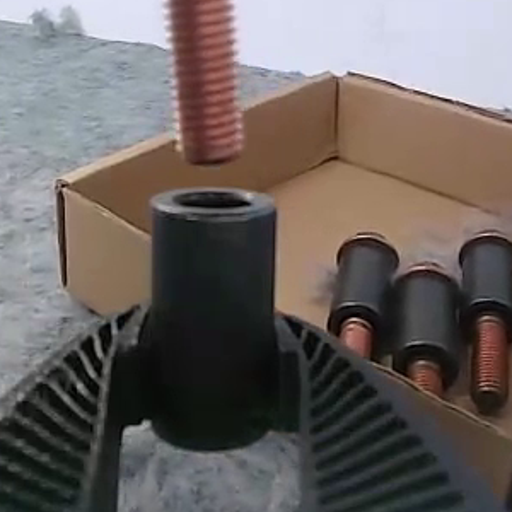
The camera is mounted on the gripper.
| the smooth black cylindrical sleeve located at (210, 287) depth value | 4 inches |
